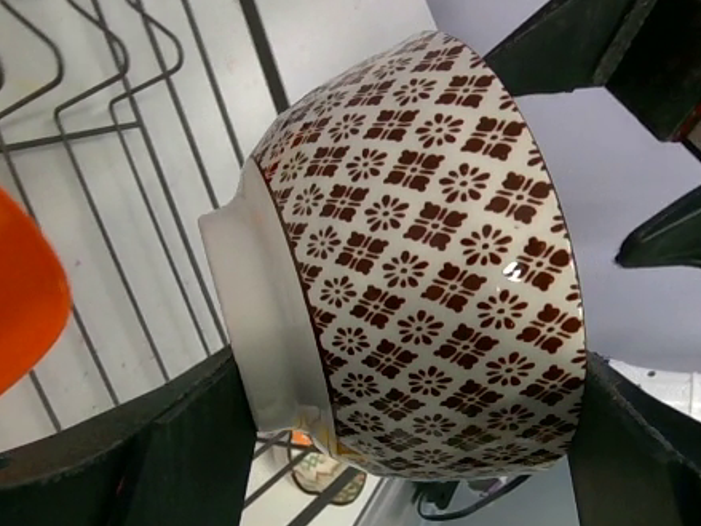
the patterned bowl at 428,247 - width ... 0.067 m
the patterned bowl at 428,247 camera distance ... 0.108 m
